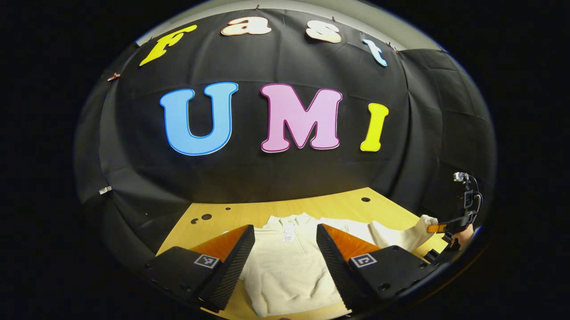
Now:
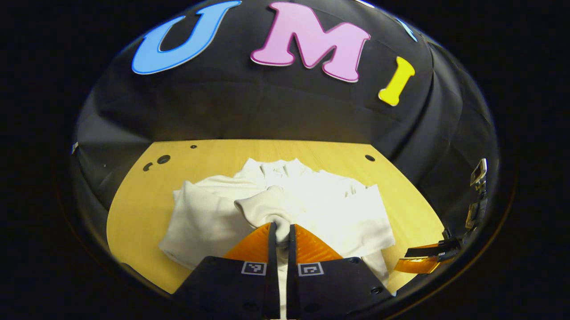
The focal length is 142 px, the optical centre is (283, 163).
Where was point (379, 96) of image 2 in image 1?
[361, 148]
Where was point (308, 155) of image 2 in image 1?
[312, 208]
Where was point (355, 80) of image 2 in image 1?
[337, 145]
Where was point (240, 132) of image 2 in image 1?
[262, 197]
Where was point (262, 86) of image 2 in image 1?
[272, 166]
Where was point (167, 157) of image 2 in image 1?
[209, 215]
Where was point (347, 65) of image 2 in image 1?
[328, 135]
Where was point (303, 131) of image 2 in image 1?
[308, 190]
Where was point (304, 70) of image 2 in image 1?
[298, 150]
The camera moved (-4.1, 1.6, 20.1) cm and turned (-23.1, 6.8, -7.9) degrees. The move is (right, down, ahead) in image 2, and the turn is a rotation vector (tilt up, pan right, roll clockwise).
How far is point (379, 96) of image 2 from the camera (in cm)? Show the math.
In image 1: (361, 148)
Lens distortion: too large to triangulate
Estimated depth: about 42.2 cm
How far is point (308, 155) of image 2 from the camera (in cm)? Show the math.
In image 1: (312, 208)
Lens distortion: too large to triangulate
Estimated depth: about 49.7 cm
